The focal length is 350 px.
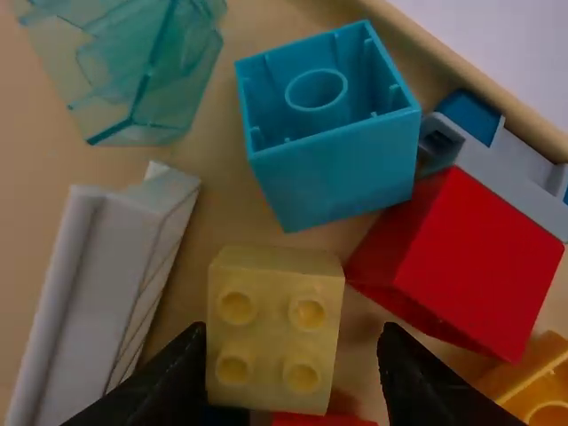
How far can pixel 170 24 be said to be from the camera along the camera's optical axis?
0.063m

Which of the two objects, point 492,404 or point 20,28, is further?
point 20,28

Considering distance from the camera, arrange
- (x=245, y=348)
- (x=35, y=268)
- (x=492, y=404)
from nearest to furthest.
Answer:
1. (x=492, y=404)
2. (x=245, y=348)
3. (x=35, y=268)

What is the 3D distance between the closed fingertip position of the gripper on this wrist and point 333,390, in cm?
2.8

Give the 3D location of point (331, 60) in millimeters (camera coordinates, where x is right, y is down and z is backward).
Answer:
(9, -35, -78)

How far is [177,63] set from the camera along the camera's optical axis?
0.072 meters

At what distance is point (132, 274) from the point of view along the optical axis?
5.9cm

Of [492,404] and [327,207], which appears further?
[327,207]

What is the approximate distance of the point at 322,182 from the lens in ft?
0.233

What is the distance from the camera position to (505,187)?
0.074 meters

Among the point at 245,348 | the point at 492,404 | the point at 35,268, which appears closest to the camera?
the point at 492,404

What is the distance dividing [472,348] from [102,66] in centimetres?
9.7

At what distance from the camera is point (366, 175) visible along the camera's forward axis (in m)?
0.071

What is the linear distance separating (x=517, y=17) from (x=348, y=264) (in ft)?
0.249

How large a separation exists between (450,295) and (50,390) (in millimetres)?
79

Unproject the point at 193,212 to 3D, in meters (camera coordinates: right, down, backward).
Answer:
(-0.028, -0.001, -0.098)

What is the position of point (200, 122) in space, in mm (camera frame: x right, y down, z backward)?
(-25, -25, -93)

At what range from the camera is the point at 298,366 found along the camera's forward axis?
0.078 meters

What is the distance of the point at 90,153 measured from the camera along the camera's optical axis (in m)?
0.096

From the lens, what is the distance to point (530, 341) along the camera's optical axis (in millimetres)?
98

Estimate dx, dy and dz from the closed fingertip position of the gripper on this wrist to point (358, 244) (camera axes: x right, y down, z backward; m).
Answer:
(0.019, -0.026, -0.004)

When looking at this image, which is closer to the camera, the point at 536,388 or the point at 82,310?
the point at 82,310

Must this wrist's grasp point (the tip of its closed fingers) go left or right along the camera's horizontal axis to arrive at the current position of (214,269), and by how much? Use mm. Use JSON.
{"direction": "left", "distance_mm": 18}

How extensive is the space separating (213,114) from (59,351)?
64 millimetres

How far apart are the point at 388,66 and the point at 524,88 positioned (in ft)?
0.154

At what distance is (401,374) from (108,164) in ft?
0.303

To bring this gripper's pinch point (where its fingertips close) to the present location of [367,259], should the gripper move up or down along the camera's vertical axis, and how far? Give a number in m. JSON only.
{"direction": "up", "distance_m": 0.024}
